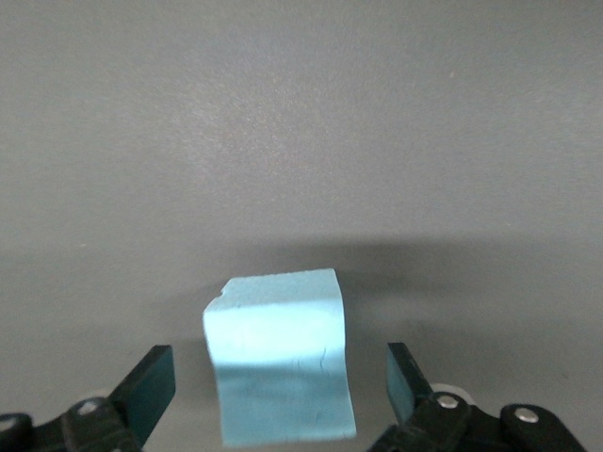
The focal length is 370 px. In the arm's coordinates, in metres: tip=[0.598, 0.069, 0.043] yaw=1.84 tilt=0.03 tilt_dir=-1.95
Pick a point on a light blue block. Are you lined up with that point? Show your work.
Light blue block: pixel (275, 329)
Spot straight below the gripper: (281, 368)
Error right in the picture ~ 0.000 m
Error up in the picture ~ 0.025 m
Picture right, in the arm's axes = (cos(yaw), sin(yaw)) = (cos(1.84), sin(1.84)) = (-0.266, 0.964)
Picture up, in the arm's axes = (-sin(yaw), cos(yaw)) = (-0.964, -0.266)
Move = error right * picture right + error up * picture up = 0.000 * (-0.266, 0.964) + 0.025 * (-0.964, -0.266) = (-0.024, -0.007) m
Target = tip + move = (0.598, 0.069) + (-0.024, -0.007) = (0.574, 0.062) m
Distance to move = sqrt((-0.024)**2 + (-0.007)**2) = 0.025 m
Lined up (within 0.02 m)? 0.025 >= 0.02, so no
